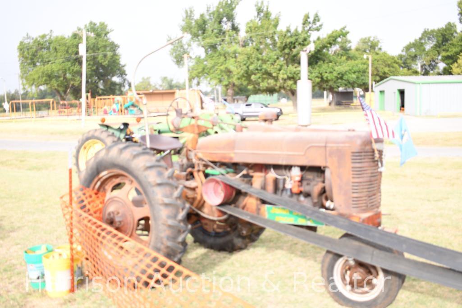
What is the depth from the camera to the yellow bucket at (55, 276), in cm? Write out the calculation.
Edge pixels: (55, 249), (59, 297)
Actual size parallel to the image plane ≈ 41.4 cm
Size in the image = √((59 - 55)² + (297 - 249)²) = 48 px
Focal length ≈ 450 px
Depth = focal length × actual size / size in the image = 450 × 41.4 / 48 = 388.1 cm
